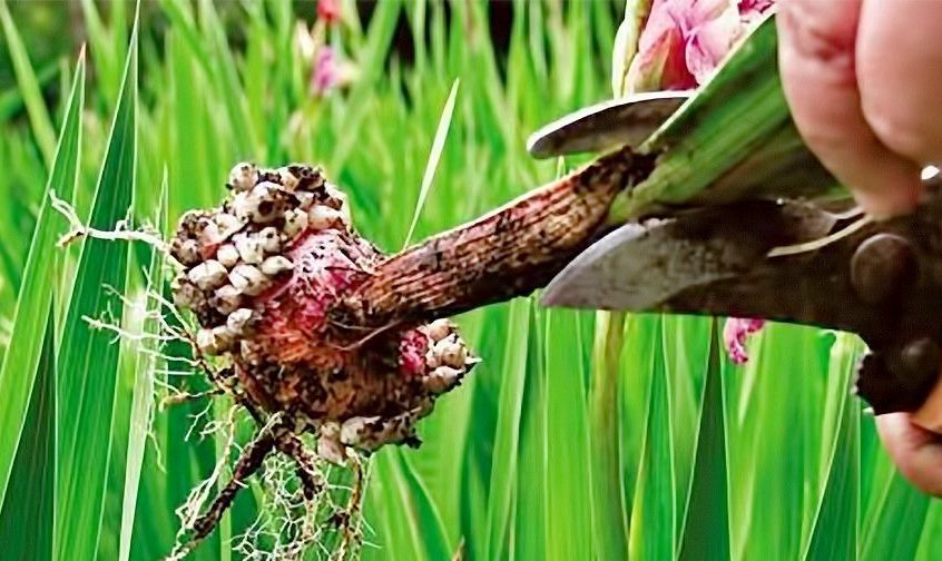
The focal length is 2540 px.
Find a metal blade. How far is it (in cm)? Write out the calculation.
Pixel: (716, 266)
Opposite edges: (549, 284), (847, 262)
Apparent size = √((847 − 549)² + (284 − 262)²) = 299 px
True size ≈ 5.6 cm
Distance = focal length × true size ÷ apparent size = 2540 × 5.6 ÷ 299 = 47.6 cm
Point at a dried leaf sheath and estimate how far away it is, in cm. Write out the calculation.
Pixel: (498, 248)
Opposite edges: (346, 320), (651, 168)
Apparent size = √((651 − 346)² + (320 − 168)²) = 341 px
True size ≈ 6.4 cm
Distance = focal length × true size ÷ apparent size = 2540 × 6.4 ÷ 341 = 47.7 cm
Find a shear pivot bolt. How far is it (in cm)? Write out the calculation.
Pixel: (881, 267)
Opposite edges: (860, 297), (902, 238)
Apparent size = √((902 − 860)² + (297 − 238)²) = 72 px
True size ≈ 1.4 cm
Distance = focal length × true size ÷ apparent size = 2540 × 1.4 ÷ 72 = 49.4 cm
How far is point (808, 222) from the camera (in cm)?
47.7
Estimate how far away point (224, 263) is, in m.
0.51
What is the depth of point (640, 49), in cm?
57.6
